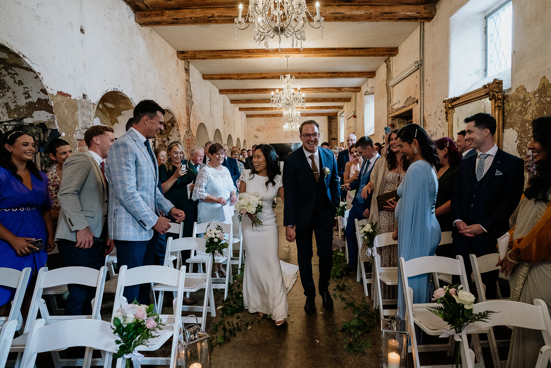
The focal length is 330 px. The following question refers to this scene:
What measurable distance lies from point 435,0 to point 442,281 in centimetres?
527

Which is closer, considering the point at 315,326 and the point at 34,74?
the point at 315,326

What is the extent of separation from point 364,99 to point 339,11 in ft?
21.8

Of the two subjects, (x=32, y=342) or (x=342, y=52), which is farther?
(x=342, y=52)

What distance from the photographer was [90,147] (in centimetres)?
323

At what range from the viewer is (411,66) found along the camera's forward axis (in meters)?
7.00

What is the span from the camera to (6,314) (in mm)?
2865

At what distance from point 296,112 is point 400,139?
8338mm

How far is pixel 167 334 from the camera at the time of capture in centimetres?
211

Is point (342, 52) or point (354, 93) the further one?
point (354, 93)

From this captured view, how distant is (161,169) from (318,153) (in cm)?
229

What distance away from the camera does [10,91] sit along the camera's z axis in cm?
415

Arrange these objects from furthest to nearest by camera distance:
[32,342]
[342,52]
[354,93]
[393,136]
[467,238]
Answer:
[354,93], [342,52], [393,136], [467,238], [32,342]

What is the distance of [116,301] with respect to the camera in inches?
86.4

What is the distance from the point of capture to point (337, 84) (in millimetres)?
12570

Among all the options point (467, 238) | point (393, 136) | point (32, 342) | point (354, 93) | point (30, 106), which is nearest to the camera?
point (32, 342)

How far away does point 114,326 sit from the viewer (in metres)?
1.66

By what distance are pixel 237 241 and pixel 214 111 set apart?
819 centimetres

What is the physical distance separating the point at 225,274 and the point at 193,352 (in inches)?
82.4

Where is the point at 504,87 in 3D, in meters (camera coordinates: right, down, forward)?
(3.01, -1.26, 4.10)

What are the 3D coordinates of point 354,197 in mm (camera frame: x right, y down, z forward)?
(1250, 216, 5084)

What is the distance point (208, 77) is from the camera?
35.4ft

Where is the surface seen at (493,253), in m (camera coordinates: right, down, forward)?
(1.66, 0.53, 2.39)
